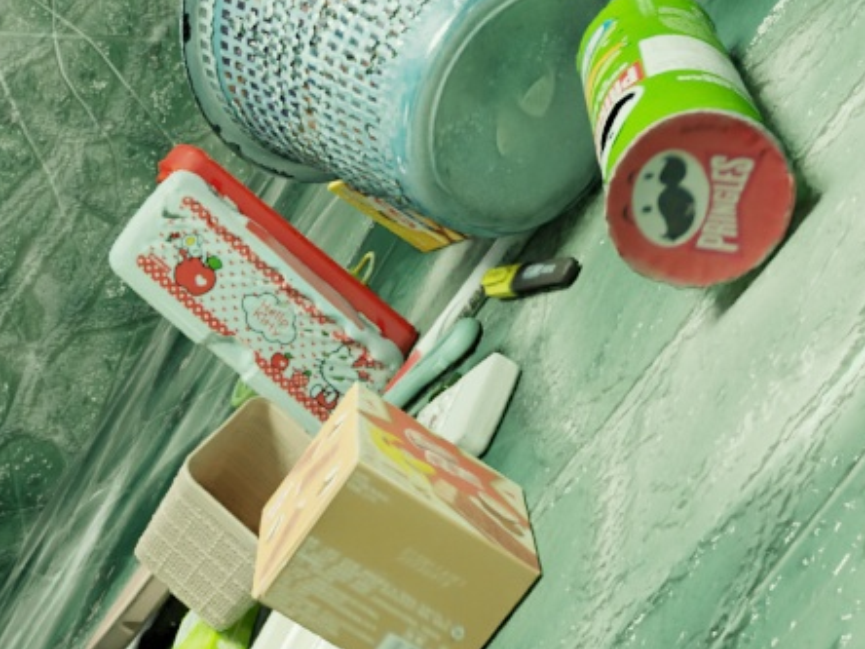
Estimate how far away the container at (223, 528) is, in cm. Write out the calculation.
Edge pixels: (284, 413), (178, 600)
Physical size ~ 13.2 cm
Size in pixels = sqrt((284 - 178)**2 + (600 - 413)**2) = 215 px
Focal length ~ 1790 px
Depth = focal length * physical size / size in pixels = 1790 * 13.2 / 215 = 109.9 cm
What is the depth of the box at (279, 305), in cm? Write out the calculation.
Edge pixels: (147, 197), (381, 390)
Physical size ~ 19.7 cm
Size in pixels = sqrt((381 - 147)**2 + (390 - 197)**2) = 303 px
Depth = focal length * physical size / size in pixels = 1790 * 19.7 / 303 = 116.4 cm
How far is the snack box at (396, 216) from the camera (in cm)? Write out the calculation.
Edge pixels: (326, 183), (455, 244)
Physical size ~ 9.8 cm
Size in pixels = sqrt((455 - 326)**2 + (244 - 183)**2) = 143 px
Depth = focal length * physical size / size in pixels = 1790 * 9.8 / 143 = 122.7 cm
